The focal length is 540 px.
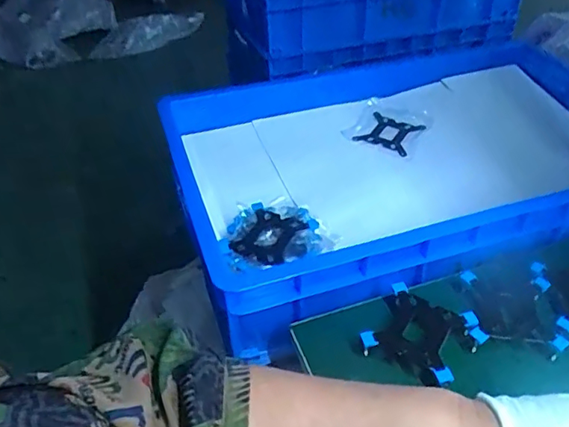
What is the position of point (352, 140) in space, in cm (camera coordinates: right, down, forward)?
(10.7, -11.4, 83.5)

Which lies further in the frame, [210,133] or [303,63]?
[303,63]

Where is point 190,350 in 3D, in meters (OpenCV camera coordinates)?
(-0.066, 0.095, 0.377)

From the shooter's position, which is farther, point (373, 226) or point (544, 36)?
point (544, 36)

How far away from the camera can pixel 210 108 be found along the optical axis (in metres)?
0.794

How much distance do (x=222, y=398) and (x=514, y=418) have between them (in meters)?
0.193

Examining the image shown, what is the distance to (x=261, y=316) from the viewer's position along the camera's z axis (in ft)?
1.842

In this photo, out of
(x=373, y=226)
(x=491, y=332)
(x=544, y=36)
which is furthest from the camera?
(x=544, y=36)

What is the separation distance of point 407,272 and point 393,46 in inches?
31.36

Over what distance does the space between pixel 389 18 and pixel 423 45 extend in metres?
0.121

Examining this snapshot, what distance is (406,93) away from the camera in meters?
0.909

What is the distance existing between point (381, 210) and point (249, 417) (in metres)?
0.420

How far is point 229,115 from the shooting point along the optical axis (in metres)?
0.819

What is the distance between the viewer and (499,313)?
0.519m

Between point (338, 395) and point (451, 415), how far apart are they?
0.248 feet

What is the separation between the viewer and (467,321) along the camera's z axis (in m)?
0.527

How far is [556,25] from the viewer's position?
98.8cm

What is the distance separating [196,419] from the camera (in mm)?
350

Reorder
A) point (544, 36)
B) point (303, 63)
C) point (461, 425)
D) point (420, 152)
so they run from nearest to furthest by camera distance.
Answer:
point (461, 425)
point (420, 152)
point (544, 36)
point (303, 63)

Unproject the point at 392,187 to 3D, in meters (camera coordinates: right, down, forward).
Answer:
(0.154, -0.037, 0.765)

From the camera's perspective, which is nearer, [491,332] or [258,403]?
[258,403]

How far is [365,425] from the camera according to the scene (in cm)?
36.1

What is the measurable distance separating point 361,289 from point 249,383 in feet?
0.783
